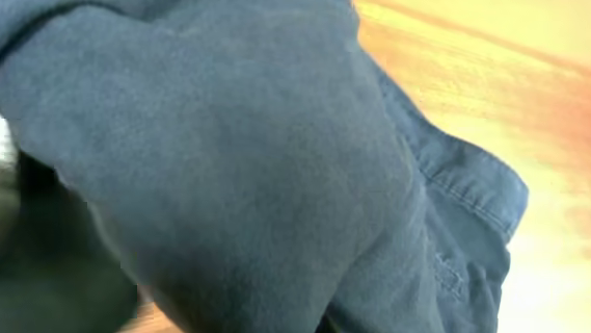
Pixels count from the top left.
Looking through the camera, the point at 418,49 is about 30.2 centimeters away.
Out of the point at 33,207 and the point at 529,307, the one further from the camera is the point at 529,307.
The point at 461,54 sits deeper in the scene than the point at 34,231, by 20.0 centimeters.
The estimated depth of the point at 471,123 from the camera is 30.9 centimeters.
The scene depth at the point at 459,130 is 29.8 centimeters.
